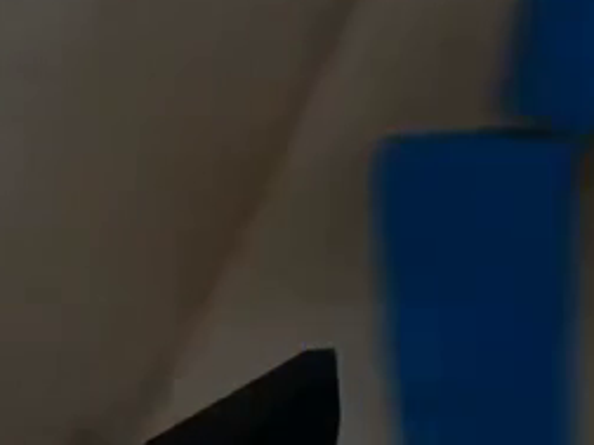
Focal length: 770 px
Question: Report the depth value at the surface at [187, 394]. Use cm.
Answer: 16.7

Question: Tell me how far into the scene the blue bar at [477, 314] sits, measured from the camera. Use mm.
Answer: 123

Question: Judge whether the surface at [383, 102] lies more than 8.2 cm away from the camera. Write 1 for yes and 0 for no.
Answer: 1

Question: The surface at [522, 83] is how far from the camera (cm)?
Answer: 11.6

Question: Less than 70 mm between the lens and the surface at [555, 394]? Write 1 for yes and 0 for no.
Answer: 0

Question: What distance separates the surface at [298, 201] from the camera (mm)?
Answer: 154

